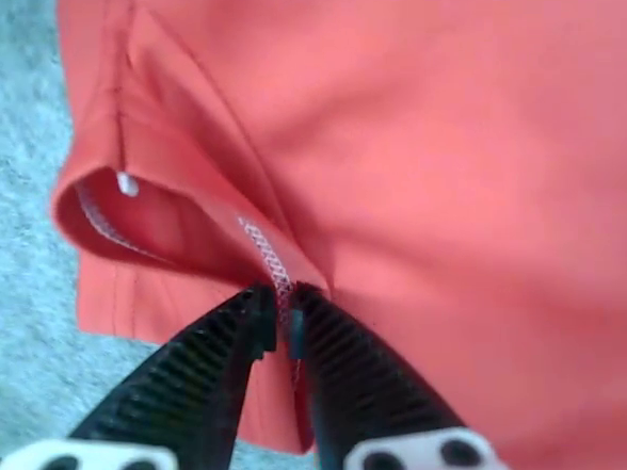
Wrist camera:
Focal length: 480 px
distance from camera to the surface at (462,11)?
9.6 cm

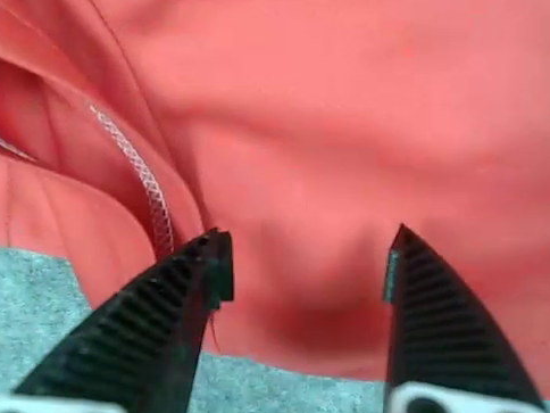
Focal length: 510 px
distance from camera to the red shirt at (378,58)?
13.0 cm

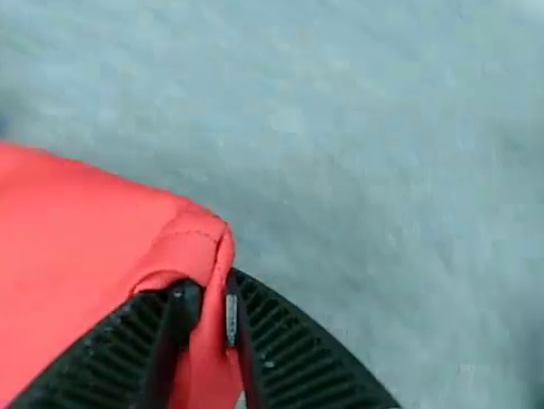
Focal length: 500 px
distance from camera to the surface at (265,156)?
37.5 cm

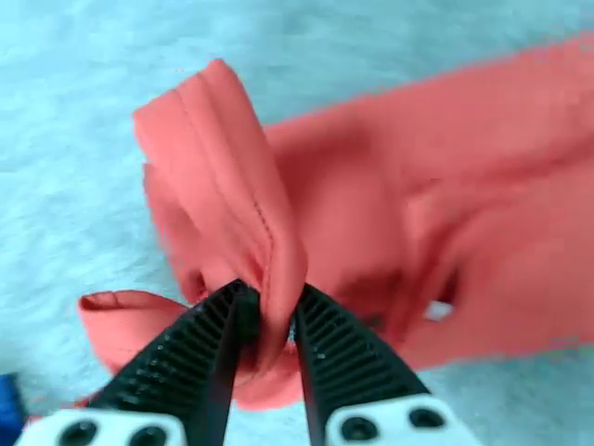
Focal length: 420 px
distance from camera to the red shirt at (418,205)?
16.1 cm

